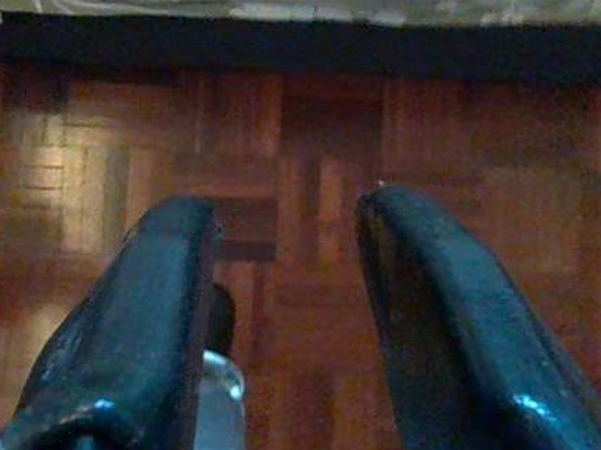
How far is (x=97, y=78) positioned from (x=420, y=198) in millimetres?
634

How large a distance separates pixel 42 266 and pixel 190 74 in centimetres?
28.7

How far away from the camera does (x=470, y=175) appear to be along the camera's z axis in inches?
28.36

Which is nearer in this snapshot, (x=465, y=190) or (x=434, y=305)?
(x=434, y=305)

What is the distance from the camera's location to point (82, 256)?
647 mm

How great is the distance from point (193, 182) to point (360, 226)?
0.584 m

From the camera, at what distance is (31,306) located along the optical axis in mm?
637

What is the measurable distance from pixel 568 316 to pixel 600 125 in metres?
0.250

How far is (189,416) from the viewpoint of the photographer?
68 millimetres

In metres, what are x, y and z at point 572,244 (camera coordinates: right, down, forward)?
(0.347, 0.023, 0.739)

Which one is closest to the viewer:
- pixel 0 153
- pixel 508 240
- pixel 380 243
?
pixel 380 243

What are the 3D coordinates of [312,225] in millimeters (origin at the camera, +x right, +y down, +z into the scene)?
(12, -1, 689)

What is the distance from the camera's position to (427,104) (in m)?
0.701

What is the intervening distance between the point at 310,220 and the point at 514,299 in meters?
0.622

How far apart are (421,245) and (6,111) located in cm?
67.2

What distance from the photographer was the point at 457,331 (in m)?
0.064

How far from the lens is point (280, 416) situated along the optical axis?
0.692 metres

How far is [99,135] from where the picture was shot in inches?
25.42

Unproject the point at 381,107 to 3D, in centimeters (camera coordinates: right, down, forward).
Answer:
(9.9, -14.8, 69.4)

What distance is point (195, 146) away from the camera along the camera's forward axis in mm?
665

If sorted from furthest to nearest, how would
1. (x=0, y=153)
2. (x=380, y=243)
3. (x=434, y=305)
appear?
(x=0, y=153)
(x=380, y=243)
(x=434, y=305)

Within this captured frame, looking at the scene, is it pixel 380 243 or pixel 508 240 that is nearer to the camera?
pixel 380 243

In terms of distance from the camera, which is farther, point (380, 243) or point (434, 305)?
point (380, 243)
